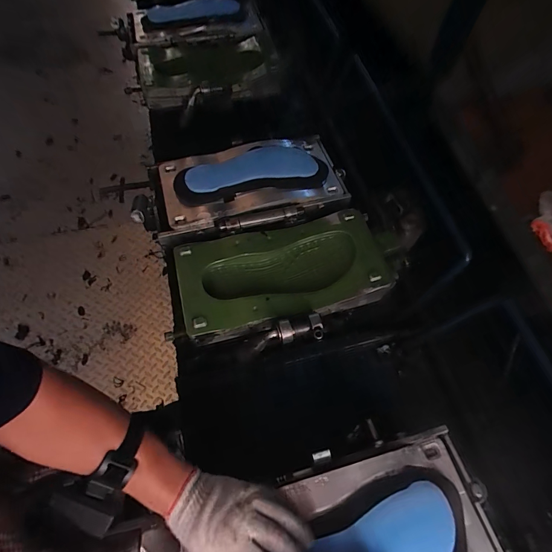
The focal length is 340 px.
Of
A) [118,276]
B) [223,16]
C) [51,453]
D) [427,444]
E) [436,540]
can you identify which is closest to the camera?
[51,453]

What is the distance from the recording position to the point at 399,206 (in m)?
1.369

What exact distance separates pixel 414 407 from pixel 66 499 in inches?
22.30

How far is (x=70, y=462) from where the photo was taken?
0.359 metres

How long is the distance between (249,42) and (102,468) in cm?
90.2

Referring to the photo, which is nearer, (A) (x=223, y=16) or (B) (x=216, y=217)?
(B) (x=216, y=217)

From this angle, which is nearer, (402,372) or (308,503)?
(308,503)

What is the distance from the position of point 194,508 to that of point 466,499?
34.2cm

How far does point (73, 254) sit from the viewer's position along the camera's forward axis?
161.5cm

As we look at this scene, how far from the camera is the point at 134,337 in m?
1.416

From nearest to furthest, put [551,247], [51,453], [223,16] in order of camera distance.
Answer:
[51,453] → [551,247] → [223,16]

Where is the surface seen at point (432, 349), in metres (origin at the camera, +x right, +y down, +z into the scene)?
(0.301, 0.141, 0.661)

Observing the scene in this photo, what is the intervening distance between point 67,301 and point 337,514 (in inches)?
58.70

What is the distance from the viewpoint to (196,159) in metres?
0.691

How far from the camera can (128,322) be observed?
4.744ft

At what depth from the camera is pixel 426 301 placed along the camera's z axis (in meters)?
0.673

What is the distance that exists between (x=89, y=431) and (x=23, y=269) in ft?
5.459

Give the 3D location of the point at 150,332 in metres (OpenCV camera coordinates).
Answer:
(-0.520, 0.233, 1.417)

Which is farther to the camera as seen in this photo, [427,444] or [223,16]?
[223,16]

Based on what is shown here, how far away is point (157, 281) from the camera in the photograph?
150.5 cm

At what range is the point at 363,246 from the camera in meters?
0.593

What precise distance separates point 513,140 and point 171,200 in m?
0.662

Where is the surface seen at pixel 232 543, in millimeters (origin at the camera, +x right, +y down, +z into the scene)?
(-44, 273, 350)
